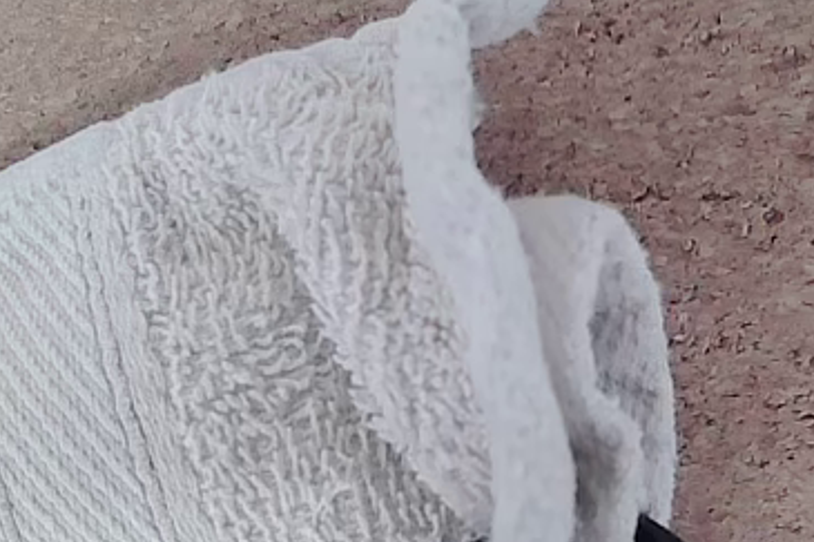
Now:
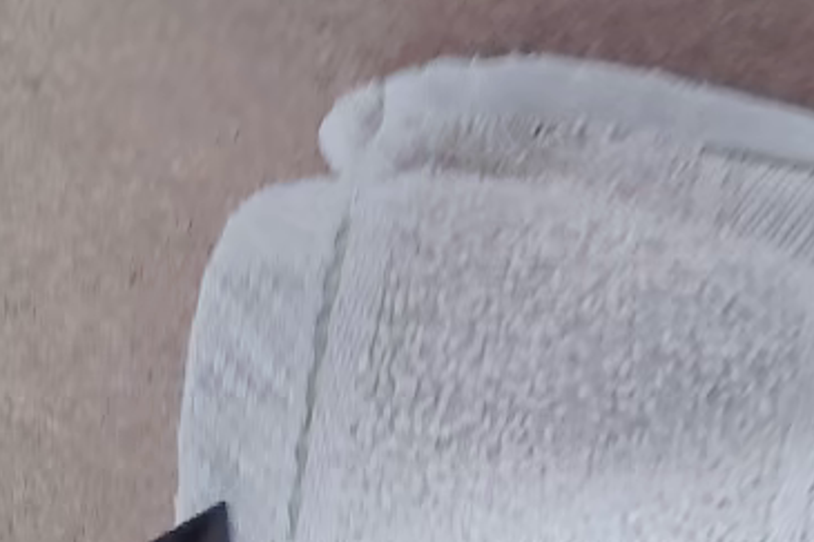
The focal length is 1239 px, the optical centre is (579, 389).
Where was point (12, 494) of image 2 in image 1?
out of view
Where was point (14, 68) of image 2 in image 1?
out of view
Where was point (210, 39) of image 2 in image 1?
out of view
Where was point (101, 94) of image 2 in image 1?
out of view
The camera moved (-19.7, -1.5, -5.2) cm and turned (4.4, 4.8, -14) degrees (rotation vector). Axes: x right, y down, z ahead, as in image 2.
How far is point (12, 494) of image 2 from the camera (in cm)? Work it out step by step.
In image 1: out of view, so can't triangulate
Depth ≈ 17.5 cm
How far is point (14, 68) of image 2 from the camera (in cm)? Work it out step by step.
In image 1: out of view, so can't triangulate
Depth ≈ 17.8 cm
